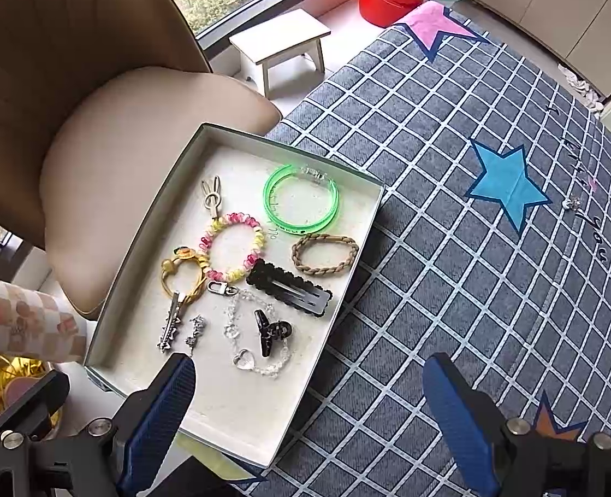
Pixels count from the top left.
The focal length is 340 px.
Q1. Who is nearer to the camera, point (303, 132) or point (306, 346)? Answer in a sentence.
A1. Comparing point (303, 132) and point (306, 346), the smaller distance from the camera belongs to point (306, 346).

Q2. Tell me if point (409, 464) is nearer to the camera than 40 cm.
A2. Yes

Q3. Is point (454, 6) further back in the scene than point (481, 315)?
A3. Yes

Q4. Is point (391, 268) located more distant from the camera compared to point (51, 344)?
A4. No

